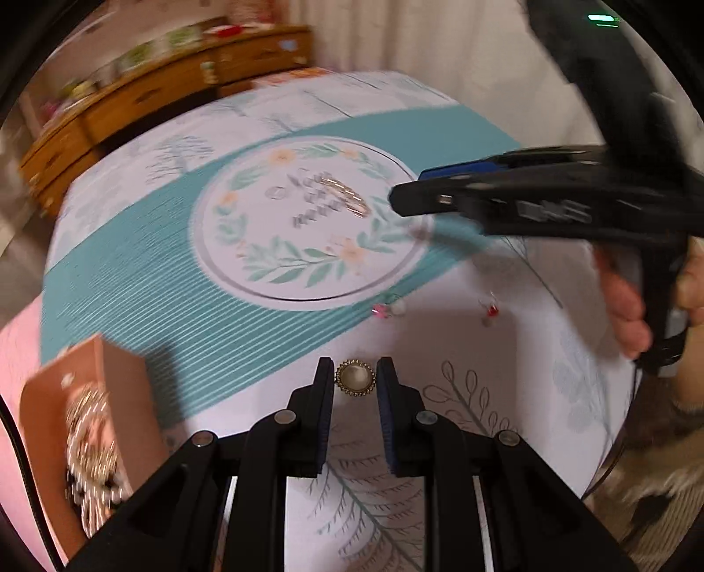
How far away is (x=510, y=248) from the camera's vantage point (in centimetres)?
20.4

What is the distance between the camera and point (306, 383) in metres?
0.147

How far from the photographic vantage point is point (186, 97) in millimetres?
591

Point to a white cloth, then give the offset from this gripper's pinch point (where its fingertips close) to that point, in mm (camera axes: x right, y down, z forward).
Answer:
[441, 352], offset (56, -1, 29)

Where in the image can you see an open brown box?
(89, 397)

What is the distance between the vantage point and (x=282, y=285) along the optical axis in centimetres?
17.3

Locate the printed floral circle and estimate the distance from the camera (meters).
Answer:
(308,227), 0.197 meters

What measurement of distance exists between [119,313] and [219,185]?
0.144m

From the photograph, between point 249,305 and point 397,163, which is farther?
point 397,163

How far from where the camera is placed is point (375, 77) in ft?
1.262

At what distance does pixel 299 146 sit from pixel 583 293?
0.324 metres

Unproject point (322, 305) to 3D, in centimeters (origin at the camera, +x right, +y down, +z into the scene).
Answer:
(-1.7, 0.4, 16.9)

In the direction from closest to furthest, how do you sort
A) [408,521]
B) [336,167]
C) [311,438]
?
[311,438], [408,521], [336,167]

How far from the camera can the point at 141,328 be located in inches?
5.94

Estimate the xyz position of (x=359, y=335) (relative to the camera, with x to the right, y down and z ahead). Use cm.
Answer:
(0.5, 2.2, 16.2)

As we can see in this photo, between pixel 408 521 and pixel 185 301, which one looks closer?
pixel 408 521

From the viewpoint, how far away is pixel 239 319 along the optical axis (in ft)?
0.527

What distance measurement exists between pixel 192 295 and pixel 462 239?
0.210 metres

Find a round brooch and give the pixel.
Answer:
[355,379]

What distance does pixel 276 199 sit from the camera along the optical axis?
20.9cm

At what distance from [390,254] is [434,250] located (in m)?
0.035
